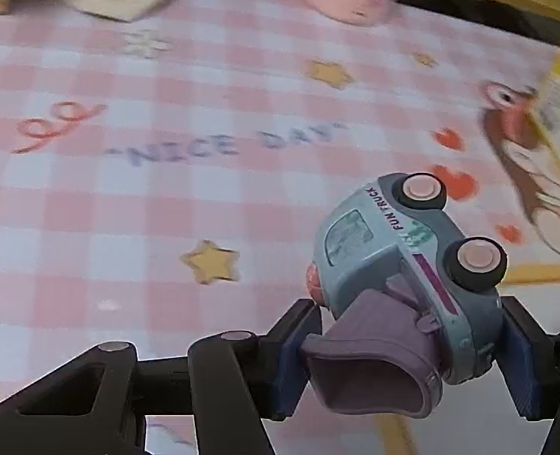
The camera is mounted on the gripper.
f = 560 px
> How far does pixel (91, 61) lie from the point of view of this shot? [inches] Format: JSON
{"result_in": 14.0}
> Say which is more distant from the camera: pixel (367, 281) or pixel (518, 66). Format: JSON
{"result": "pixel (518, 66)"}
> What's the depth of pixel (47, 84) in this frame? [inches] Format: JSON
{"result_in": 13.0}
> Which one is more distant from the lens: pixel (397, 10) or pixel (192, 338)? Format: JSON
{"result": "pixel (397, 10)"}
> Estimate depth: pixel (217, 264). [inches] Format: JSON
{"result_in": 10.9}
